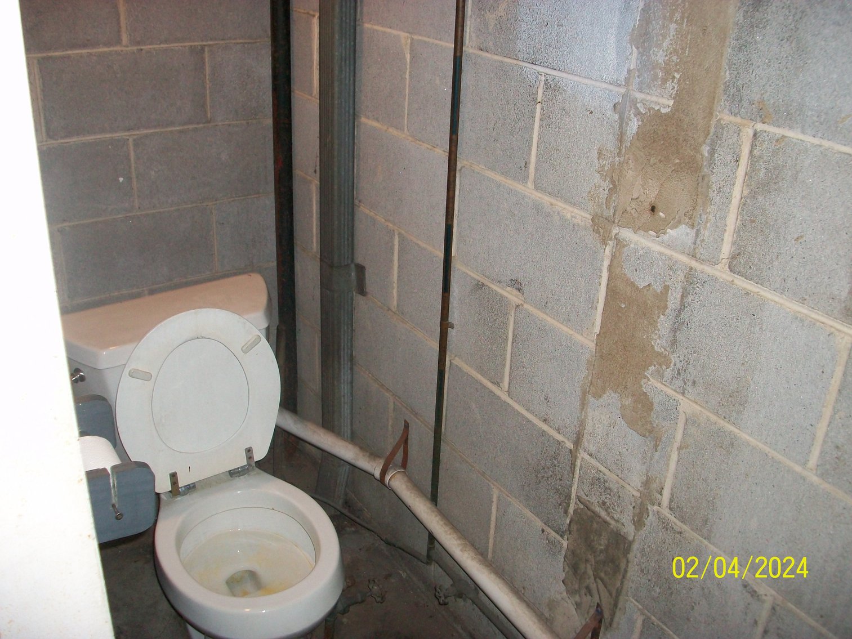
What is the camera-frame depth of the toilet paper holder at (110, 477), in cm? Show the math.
Opposite edges: (97, 395), (125, 538)
True size parallel to the image plane ≈ 17.7 cm
Apparent size = √((125 − 97)² + (538 − 395)²) = 146 px
Focal length ≈ 840 px
Depth = focal length × true size / apparent size = 840 × 17.7 / 146 = 101.8 cm
